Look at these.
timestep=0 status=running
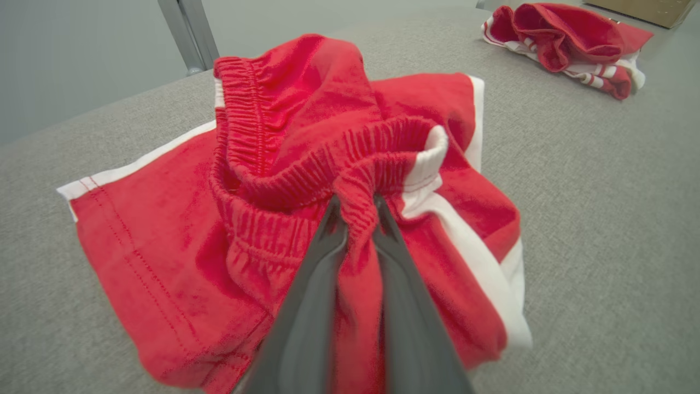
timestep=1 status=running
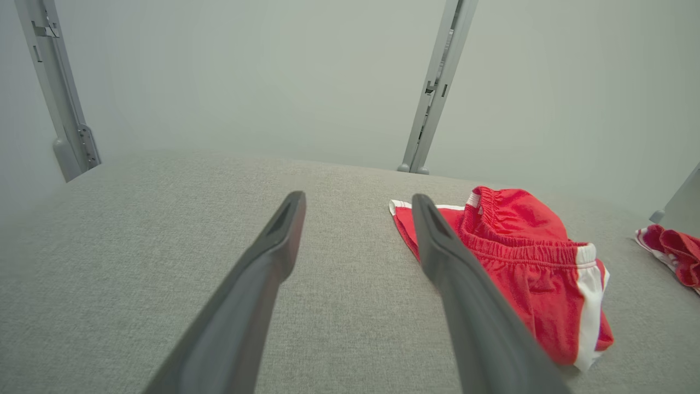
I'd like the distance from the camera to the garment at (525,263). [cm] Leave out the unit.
21.8
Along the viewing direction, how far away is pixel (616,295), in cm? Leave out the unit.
29.9
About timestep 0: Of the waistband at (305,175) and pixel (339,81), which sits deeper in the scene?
pixel (339,81)
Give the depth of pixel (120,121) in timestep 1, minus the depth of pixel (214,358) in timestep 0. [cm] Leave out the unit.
68.3
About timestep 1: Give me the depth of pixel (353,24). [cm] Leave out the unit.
67.5
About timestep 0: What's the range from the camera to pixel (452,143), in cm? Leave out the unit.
11.7
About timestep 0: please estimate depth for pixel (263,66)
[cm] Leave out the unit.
15.7
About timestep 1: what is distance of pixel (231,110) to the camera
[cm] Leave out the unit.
77.5
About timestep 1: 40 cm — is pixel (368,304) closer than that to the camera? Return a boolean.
true
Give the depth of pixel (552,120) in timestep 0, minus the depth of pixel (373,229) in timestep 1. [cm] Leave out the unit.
-10.6
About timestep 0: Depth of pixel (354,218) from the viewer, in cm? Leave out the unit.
8.2
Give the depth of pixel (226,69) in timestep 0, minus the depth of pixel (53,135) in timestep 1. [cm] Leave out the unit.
-48.9
